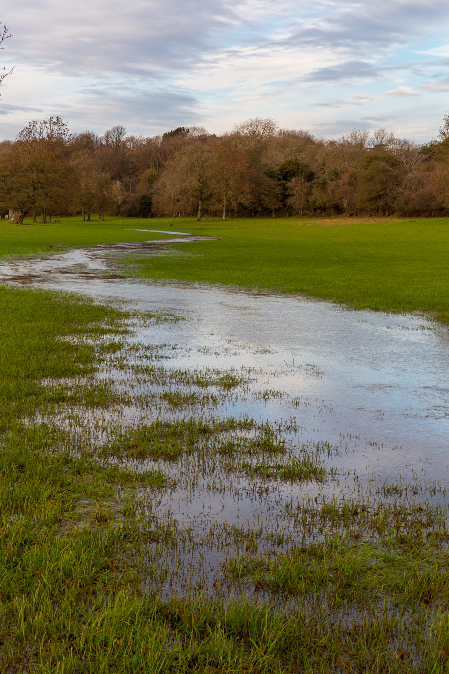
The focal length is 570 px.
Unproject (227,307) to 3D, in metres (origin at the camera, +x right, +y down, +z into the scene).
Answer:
(0.09, -0.90, 17.23)

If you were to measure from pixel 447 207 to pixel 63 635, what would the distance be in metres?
77.4

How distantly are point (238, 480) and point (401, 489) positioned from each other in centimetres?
156

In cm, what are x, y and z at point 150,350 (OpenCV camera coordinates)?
(-146, 26, 1127)

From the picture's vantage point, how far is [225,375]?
950cm

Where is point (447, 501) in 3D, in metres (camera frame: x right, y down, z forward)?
(2.05, 1.51, 5.22)

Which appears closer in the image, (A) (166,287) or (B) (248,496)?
(B) (248,496)

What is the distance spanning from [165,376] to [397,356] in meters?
4.73

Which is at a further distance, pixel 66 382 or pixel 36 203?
pixel 36 203

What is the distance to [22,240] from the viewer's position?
46.6 metres

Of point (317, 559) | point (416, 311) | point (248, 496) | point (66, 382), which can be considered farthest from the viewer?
point (416, 311)

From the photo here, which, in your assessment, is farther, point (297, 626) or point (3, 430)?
point (3, 430)

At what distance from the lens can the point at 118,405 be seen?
779 centimetres

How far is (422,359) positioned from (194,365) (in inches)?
174

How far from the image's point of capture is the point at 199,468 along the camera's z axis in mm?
5809

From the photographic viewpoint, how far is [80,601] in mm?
3596

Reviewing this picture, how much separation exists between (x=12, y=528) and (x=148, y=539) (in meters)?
1.03

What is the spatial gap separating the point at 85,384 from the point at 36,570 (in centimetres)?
497

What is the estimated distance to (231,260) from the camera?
32375mm

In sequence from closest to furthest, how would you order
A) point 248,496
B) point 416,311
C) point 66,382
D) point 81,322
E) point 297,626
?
point 297,626, point 248,496, point 66,382, point 81,322, point 416,311

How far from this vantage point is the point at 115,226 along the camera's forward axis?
262 ft

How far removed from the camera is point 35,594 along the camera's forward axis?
11.6 ft

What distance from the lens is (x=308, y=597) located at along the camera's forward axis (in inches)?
146
